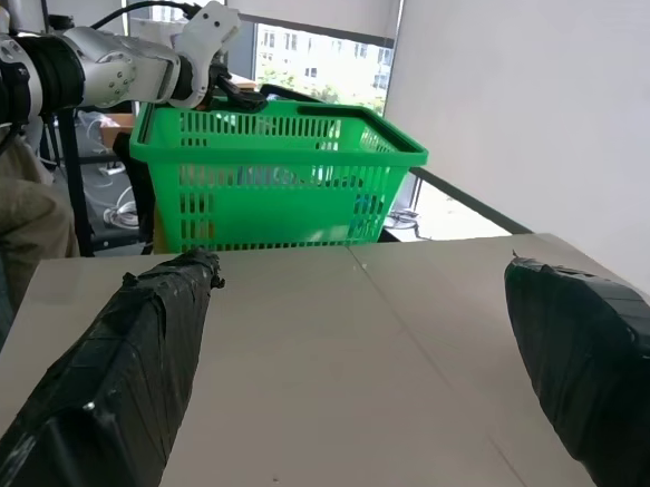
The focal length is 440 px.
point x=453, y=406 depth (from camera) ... 389 mm.
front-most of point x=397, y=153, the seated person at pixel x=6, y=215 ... Point x=397, y=153.
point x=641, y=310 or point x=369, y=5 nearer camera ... Point x=641, y=310.
